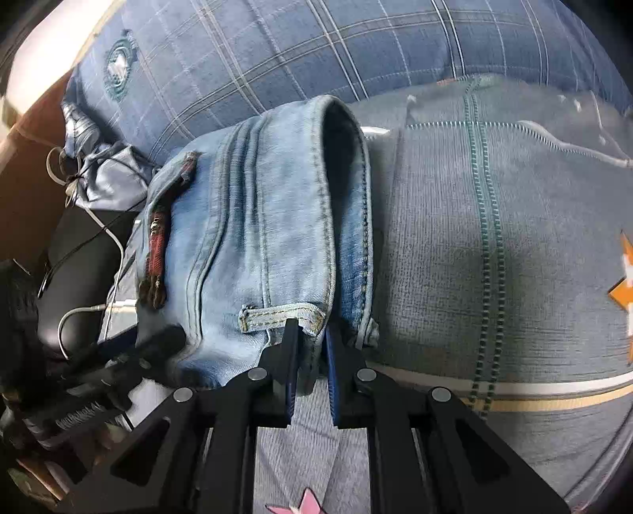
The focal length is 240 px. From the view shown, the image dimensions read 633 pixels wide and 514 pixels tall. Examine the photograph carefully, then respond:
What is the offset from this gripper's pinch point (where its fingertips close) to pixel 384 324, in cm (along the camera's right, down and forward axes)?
(4.2, -0.1, 0.6)

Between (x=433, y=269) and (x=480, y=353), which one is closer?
(x=480, y=353)

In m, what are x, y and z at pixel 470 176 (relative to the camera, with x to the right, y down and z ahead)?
(0.112, -0.061, 0.137)

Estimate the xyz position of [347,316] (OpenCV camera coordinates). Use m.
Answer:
(0.018, 0.027, 0.122)

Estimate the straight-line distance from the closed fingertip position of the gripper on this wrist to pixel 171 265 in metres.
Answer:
0.10

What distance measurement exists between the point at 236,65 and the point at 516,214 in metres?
0.38

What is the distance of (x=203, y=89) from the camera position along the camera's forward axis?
0.943 feet

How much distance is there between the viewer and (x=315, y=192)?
0.12 meters

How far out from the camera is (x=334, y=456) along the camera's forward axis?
107 mm

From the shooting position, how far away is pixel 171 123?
340mm

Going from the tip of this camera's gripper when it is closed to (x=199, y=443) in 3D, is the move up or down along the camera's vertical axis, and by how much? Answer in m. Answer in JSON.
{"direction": "down", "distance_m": 0.018}

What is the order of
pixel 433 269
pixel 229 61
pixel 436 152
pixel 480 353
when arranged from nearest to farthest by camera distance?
pixel 480 353 < pixel 433 269 < pixel 436 152 < pixel 229 61

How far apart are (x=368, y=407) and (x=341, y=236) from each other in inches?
3.36

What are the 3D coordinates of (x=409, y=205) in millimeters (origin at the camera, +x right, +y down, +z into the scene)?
(67, -40, 154)

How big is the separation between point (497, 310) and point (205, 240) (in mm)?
170

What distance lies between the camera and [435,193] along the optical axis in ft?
0.48

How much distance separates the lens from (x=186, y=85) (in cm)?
28.2

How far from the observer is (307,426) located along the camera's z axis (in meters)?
0.12

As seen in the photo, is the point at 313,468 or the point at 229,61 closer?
the point at 313,468

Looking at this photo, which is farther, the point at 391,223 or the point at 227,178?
the point at 391,223

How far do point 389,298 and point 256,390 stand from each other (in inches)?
3.80

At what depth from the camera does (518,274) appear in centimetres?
10.5

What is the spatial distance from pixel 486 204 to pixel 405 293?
3.20 inches

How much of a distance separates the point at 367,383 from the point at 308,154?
0.341 feet

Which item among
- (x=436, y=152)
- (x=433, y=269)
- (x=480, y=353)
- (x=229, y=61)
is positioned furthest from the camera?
(x=229, y=61)

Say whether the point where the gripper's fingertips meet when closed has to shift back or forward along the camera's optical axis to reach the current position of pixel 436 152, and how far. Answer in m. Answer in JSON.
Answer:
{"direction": "forward", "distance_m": 0.027}

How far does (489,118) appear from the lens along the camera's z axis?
0.504ft
